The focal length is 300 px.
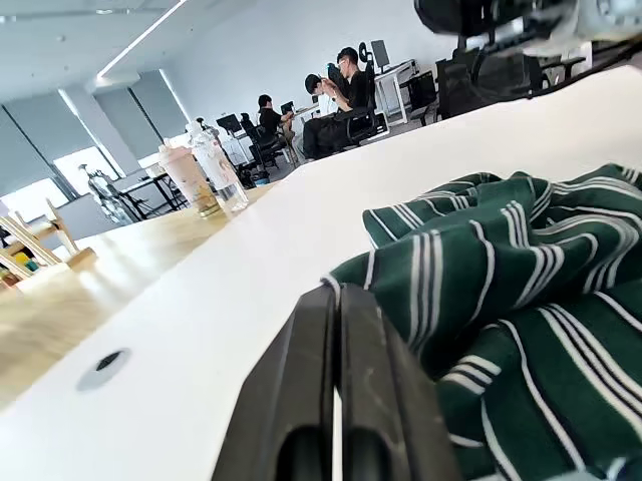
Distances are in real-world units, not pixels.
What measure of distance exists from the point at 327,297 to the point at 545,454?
0.321ft

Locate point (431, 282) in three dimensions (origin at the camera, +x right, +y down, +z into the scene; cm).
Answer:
(4.1, 0.8, 12.0)

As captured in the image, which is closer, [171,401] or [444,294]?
[444,294]

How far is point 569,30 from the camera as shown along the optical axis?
0.746ft

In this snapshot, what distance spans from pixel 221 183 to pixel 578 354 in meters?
0.685

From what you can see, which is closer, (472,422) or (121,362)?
(472,422)

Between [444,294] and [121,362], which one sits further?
[121,362]

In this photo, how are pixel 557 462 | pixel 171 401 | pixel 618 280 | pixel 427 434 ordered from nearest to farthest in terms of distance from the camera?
pixel 427 434
pixel 557 462
pixel 618 280
pixel 171 401

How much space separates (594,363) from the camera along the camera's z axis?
0.124m

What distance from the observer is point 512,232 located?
0.440ft

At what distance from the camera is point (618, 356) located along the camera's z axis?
0.125 m

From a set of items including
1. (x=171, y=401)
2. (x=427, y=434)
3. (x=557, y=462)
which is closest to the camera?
(x=427, y=434)

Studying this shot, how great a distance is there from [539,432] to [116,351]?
1.213ft

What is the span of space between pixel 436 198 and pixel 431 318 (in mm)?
104

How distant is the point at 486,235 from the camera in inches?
5.15

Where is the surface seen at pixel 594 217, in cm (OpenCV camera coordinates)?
(13.8, -2.3, 15.7)

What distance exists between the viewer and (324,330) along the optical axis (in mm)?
71

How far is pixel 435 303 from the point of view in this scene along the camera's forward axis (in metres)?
0.121

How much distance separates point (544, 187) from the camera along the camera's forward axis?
0.189 metres

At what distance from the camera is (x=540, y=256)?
0.132 metres

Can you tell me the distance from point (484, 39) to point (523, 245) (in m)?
0.200

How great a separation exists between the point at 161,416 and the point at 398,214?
0.221 m

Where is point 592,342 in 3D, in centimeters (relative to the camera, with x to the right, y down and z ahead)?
(11.3, 3.5, 13.0)
